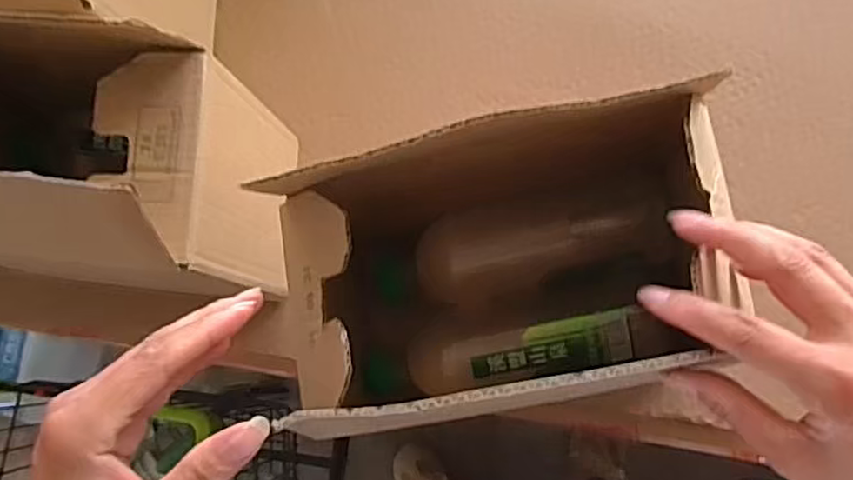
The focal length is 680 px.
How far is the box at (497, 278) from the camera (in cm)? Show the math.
Opposite edges: (288, 295), (730, 215)
Actual span ≈ 25.2 cm
Span in pixels = sqrt((730 - 288)^2 + (295 - 215)^2) = 449 px
Distance = focal length * actual span / span in pixels = 680 * 25.2 / 449 = 38.2 cm
